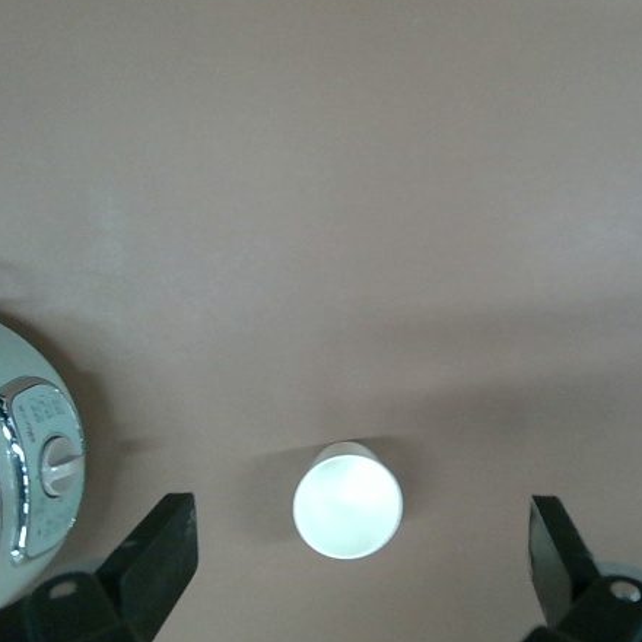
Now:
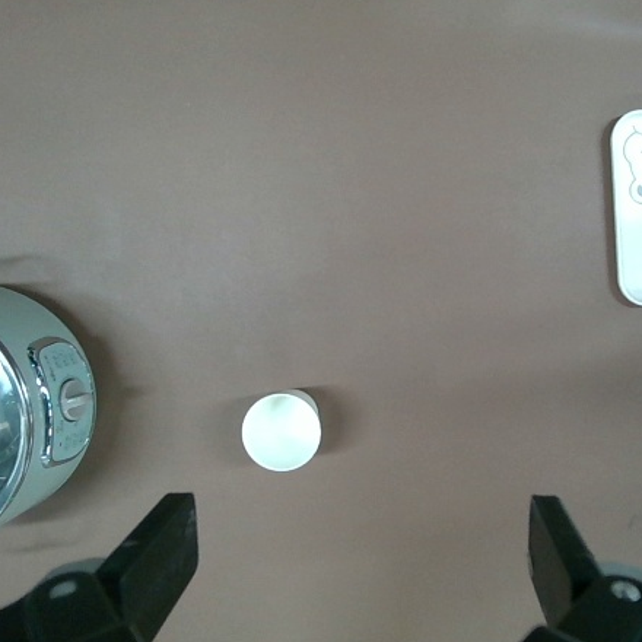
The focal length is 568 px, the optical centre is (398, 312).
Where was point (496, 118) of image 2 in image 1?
[602, 105]
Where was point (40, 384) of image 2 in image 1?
[11, 443]
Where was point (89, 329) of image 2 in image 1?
[76, 362]
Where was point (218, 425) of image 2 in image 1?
[247, 489]
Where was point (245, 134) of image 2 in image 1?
[291, 112]
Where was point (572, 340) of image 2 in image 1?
out of view
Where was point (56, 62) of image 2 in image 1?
[40, 6]
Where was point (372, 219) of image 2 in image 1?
[451, 225]
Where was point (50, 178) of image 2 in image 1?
[27, 160]
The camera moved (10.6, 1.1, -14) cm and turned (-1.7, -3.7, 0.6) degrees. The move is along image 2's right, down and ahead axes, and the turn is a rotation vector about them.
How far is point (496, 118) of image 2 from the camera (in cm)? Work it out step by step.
Match in image 1: (602, 105)
Lens distortion: small
Without the rotation = (602, 105) rotated by (1.7, 3.7, -0.6) degrees = (645, 78)
Disparity in x = 645 - 496 = 149 px
Pixels from centre = 645 - 398 = 247 px
Depth = (focal length · move right - pixels from centre · move ahead) / disparity = (568 · 10.6 - 247 · (-14)) / 149 = (6020.8 - (-3458)) / 149 = 9478.8 / 149 = 63.6 cm
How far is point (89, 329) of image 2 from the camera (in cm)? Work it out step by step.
Match in image 1: (76, 362)
Lens distortion: small
Without the rotation = (76, 362) rotated by (1.7, 3.7, -0.6) degrees = (124, 347)
Disparity in x = 124 - 89 = 35 px
Pixels from centre = 124 - 398 = -274 px
Depth = (focal length · move right - pixels from centre · move ahead) / disparity = (568 · 10.6 - (-274) · (-14)) / 35 = (6020.8 - 3836) / 35 = 2184.8 / 35 = 62.4 cm
